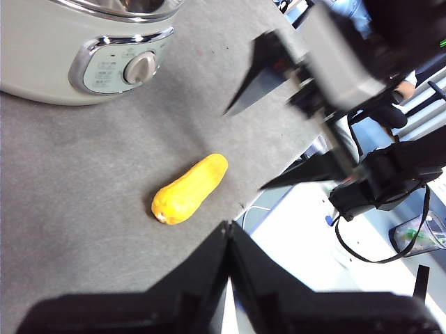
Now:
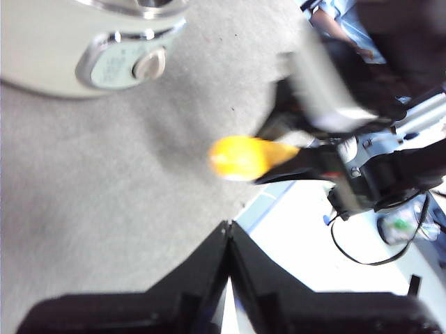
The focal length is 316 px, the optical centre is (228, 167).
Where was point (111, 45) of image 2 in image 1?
[100, 49]
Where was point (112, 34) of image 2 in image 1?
[101, 39]
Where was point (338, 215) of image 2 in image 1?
[341, 215]
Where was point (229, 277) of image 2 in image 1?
on the gripper
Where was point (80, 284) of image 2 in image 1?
[78, 281]
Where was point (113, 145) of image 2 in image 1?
[109, 149]
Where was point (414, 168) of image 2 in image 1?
[411, 158]
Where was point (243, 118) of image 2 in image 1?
[238, 124]
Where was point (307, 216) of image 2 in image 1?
[309, 216]
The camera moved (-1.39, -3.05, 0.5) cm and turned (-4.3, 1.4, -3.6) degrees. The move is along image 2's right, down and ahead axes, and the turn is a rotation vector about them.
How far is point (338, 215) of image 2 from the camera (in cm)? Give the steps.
Match in image 1: (341, 215)
Lens distortion: small
Corrected for the turn = (341, 215) rotated by (4.3, -1.4, 3.6) degrees = (329, 197)
Shift in y = 197 - 215 = -18 px
Pixels from centre = 197 - 167 = 30 px
Depth = (focal length * move down - pixels from centre * move ahead) / shift = (316 * (-3.05) - 30 * 0.5) / (-18) = (-963.8 - 15) / (-18) = -978.8 / (-18) = 54.4 cm
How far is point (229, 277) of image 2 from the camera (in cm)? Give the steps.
Match in image 1: it moves with the camera, so can't triangulate
Estimated depth: about 11.8 cm
